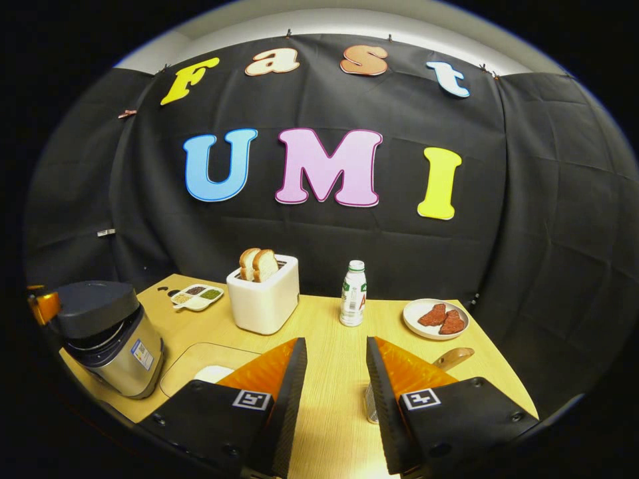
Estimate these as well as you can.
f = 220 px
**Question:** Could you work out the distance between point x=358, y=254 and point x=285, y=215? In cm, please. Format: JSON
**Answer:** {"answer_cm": 30.9}

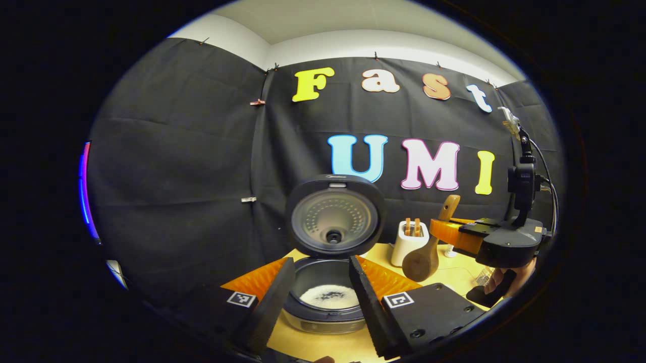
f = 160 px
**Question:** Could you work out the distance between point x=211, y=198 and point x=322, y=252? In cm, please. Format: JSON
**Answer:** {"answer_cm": 65.8}

